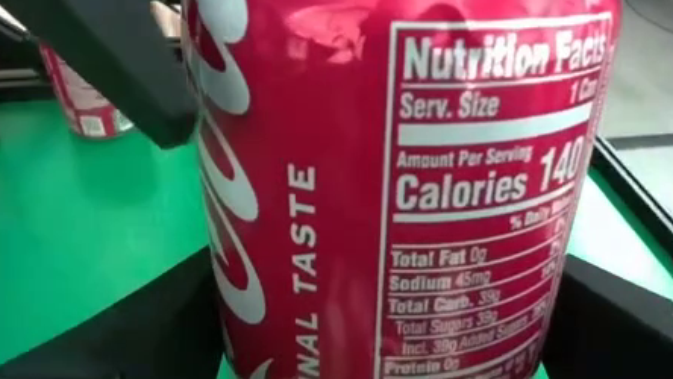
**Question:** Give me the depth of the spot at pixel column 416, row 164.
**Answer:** 0.059 metres

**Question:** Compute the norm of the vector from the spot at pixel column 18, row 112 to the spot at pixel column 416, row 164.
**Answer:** 0.492 metres

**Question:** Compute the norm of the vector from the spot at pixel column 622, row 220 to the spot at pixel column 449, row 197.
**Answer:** 0.478 metres

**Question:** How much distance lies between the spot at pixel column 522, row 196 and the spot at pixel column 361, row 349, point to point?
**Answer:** 0.031 metres

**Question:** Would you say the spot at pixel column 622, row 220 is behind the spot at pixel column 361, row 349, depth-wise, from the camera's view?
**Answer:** yes

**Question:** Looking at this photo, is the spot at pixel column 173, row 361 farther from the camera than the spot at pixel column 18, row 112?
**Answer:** no

